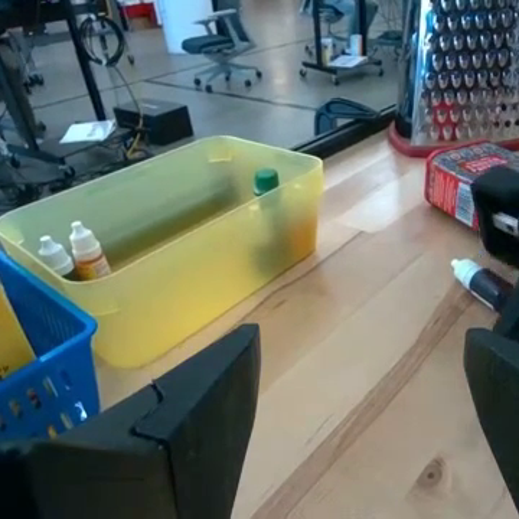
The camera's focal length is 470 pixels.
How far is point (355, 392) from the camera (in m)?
0.238
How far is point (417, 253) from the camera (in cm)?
34.3
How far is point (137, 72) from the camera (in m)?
4.519
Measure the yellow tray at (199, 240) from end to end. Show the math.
True span ≈ 17.3 cm
Edge pixels: (63, 293), (321, 195)
Apparent span = √((321 − 63)² + (293 − 195)²) = 276 px
